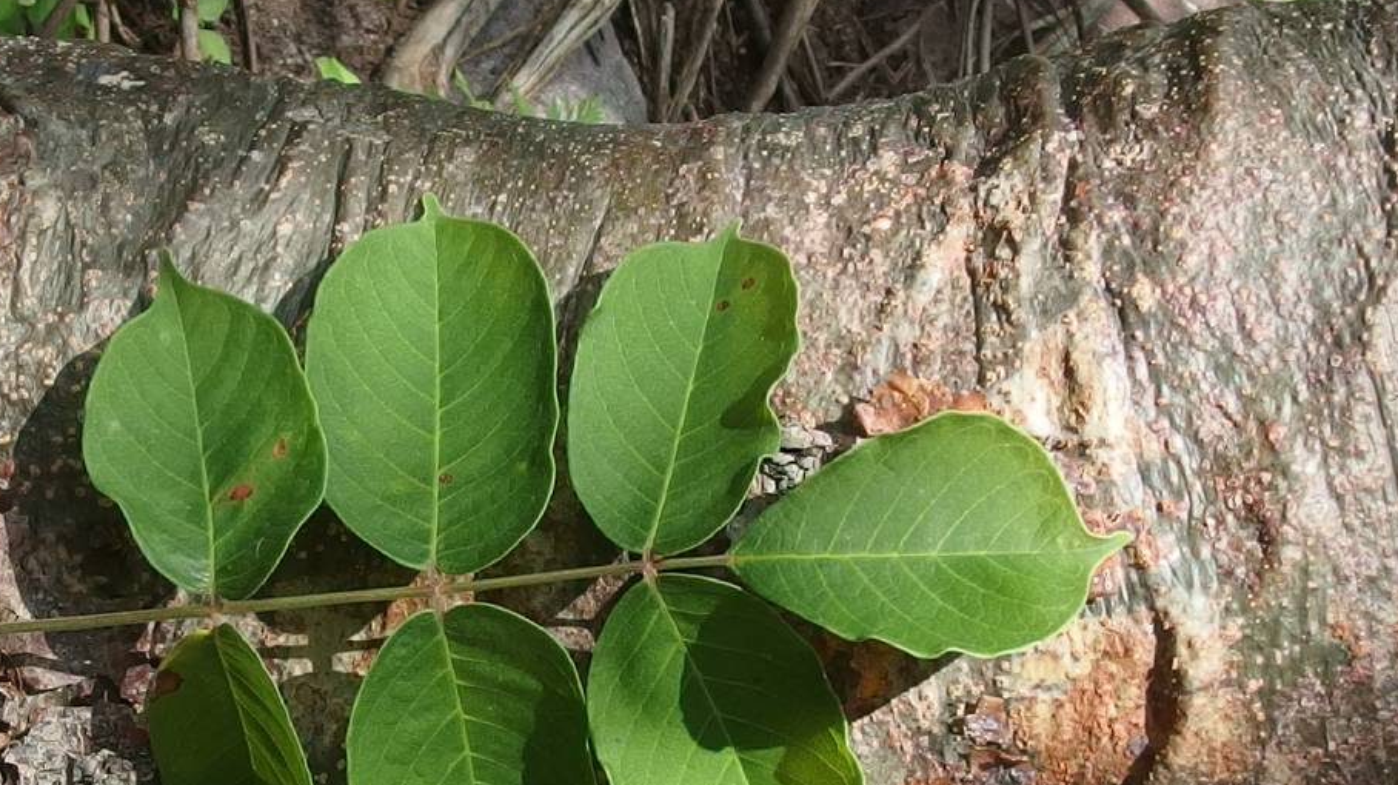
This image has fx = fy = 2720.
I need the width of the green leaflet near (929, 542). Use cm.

That'd be about 3.7 centimeters.

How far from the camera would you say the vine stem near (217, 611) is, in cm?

45.1 centimeters, roughly.

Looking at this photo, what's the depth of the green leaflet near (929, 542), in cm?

43.5 centimeters or so.

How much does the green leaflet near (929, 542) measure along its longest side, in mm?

Looks like 63 millimeters.

